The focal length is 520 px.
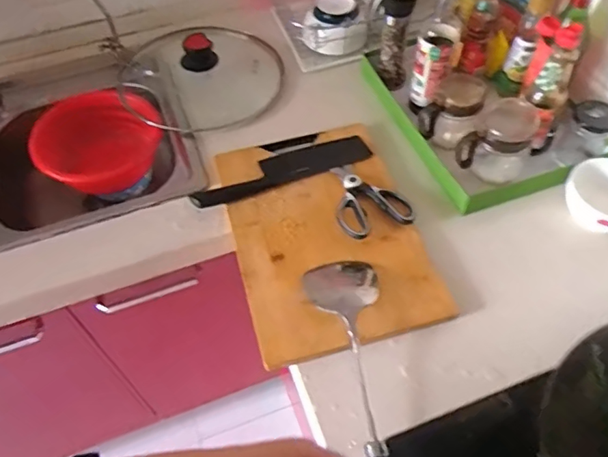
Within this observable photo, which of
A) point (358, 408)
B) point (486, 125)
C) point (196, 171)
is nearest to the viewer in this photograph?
point (358, 408)

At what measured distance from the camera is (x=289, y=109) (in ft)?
3.12

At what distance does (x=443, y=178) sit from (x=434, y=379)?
1.008 feet

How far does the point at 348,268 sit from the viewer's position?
0.76 metres

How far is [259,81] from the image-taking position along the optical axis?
3.237 ft

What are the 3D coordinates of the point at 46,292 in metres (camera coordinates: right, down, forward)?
(-0.372, 0.093, 0.749)

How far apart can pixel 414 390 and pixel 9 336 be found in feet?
2.06

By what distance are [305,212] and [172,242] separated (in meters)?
0.20

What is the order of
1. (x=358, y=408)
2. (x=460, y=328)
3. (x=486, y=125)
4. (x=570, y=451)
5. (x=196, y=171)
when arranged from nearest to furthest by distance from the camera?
1. (x=570, y=451)
2. (x=358, y=408)
3. (x=460, y=328)
4. (x=486, y=125)
5. (x=196, y=171)

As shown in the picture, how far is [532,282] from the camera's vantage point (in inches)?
27.58

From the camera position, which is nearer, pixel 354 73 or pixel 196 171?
pixel 196 171

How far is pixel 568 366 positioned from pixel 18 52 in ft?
3.71

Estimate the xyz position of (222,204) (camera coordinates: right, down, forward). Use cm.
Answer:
(-12.5, -3.6, 78.9)

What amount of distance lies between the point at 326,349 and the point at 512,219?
0.34 m

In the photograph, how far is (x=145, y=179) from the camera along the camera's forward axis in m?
1.02

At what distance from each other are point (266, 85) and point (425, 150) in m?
0.36

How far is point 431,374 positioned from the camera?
62.9cm

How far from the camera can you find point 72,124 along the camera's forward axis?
0.99m

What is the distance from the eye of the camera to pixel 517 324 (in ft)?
2.19

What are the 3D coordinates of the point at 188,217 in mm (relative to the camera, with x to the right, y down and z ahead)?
(-174, -16, 781)

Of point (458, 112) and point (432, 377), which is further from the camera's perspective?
point (458, 112)

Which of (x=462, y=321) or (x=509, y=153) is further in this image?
(x=509, y=153)

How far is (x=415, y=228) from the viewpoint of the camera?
753mm
